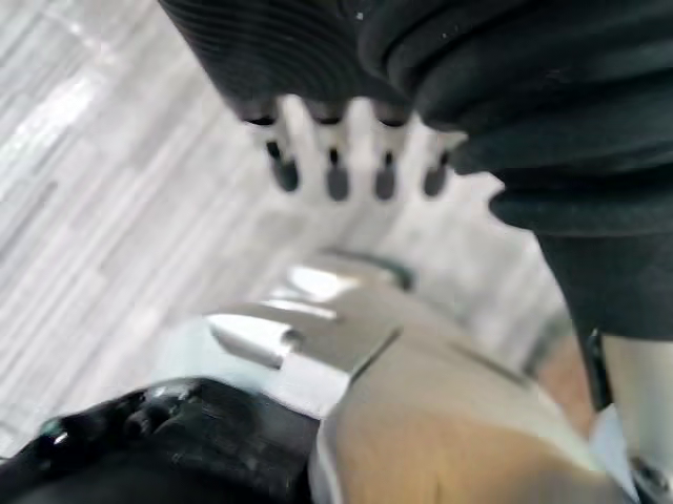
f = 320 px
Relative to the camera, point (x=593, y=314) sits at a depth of 7.6 cm.
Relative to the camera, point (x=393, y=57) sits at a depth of 6.3 cm.
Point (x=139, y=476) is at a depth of 6.5 cm.
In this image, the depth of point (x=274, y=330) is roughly 14.9 cm.
